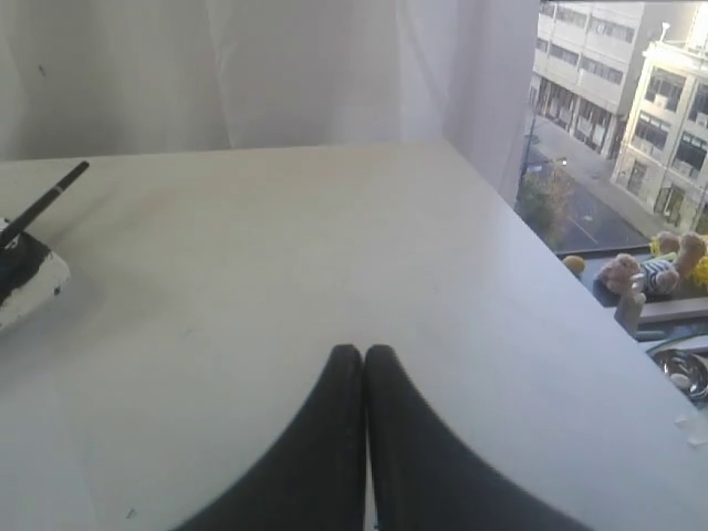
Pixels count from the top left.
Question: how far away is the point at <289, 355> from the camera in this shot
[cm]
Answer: 38.1 cm

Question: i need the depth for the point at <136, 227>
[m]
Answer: 0.537 m

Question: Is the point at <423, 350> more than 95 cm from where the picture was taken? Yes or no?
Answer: no

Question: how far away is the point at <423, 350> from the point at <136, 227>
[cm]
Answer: 31.5 cm

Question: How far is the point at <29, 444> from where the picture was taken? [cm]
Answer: 31.5 cm

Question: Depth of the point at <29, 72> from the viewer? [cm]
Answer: 70.9 cm

